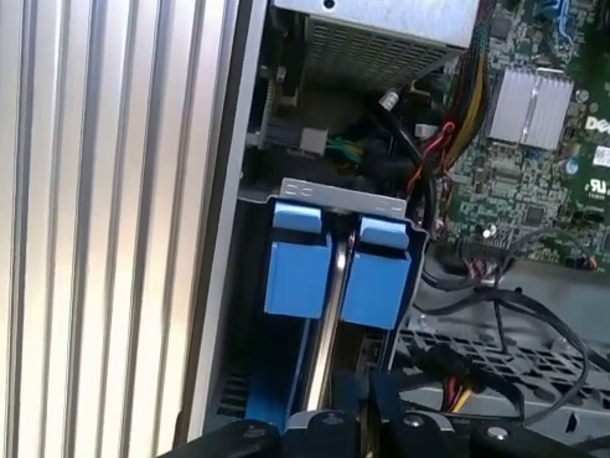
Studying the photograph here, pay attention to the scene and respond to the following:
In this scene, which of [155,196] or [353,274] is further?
[155,196]

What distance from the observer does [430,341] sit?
0.317 meters

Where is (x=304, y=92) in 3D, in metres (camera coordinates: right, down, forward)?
(0.000, -0.082, 0.299)

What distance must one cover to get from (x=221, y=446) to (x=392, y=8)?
13.2cm

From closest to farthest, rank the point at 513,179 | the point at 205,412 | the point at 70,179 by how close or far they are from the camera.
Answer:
1. the point at 205,412
2. the point at 513,179
3. the point at 70,179

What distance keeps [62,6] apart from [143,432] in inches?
11.60

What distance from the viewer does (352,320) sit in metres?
0.178

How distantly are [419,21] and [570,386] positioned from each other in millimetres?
233

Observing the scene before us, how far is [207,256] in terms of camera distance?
0.530ft

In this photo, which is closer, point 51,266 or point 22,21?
point 22,21

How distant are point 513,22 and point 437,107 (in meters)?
0.082

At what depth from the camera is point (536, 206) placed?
31.2 centimetres

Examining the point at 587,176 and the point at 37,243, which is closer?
the point at 587,176

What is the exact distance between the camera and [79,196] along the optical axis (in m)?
0.332

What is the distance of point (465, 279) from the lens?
0.311m

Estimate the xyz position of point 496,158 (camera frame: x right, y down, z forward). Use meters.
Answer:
(0.121, -0.045, 0.306)

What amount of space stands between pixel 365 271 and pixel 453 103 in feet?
0.366

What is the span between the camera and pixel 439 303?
0.332 meters

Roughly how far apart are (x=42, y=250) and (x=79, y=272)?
0.092 feet

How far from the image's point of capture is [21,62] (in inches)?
12.44

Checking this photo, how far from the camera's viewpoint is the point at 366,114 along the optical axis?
0.978ft

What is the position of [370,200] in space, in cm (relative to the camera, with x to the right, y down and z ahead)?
(2.3, -1.0, 17.0)

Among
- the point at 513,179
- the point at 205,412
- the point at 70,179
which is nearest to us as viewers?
the point at 205,412
